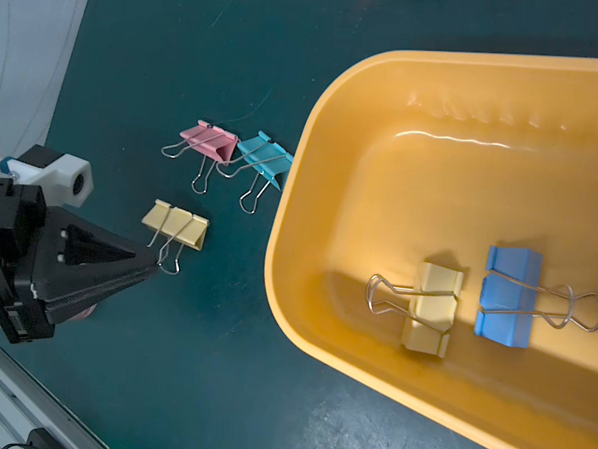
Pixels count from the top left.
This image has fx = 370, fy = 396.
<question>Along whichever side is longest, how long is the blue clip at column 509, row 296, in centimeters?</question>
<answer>around 5.3 cm</answer>
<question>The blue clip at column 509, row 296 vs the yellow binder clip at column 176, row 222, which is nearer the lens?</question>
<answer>Looks like the blue clip.</answer>
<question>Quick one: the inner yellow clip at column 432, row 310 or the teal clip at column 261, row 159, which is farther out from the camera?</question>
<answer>The more distant is the teal clip.</answer>
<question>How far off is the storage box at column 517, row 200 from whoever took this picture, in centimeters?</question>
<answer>23.1 cm from the camera.</answer>
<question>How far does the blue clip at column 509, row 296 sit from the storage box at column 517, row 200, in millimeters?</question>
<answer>Best guess: 59 mm.</answer>
